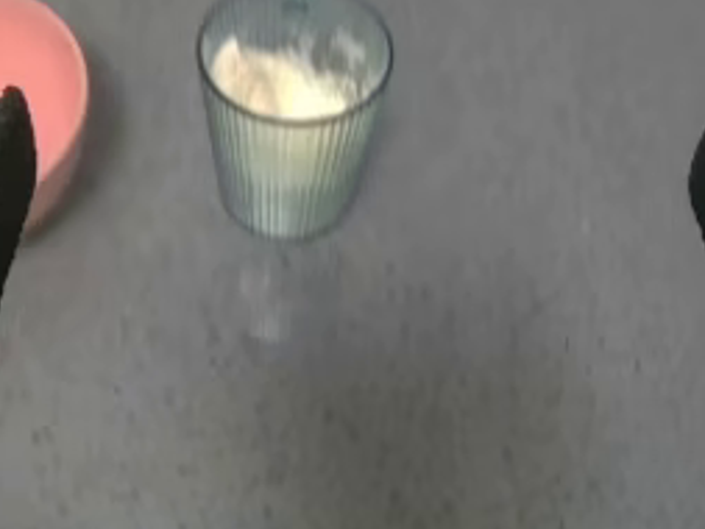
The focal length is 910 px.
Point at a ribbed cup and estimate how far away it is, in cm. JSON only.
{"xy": [288, 160], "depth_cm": 38.8}
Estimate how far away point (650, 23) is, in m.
0.546
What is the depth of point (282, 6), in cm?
41.5
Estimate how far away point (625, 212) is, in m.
0.469
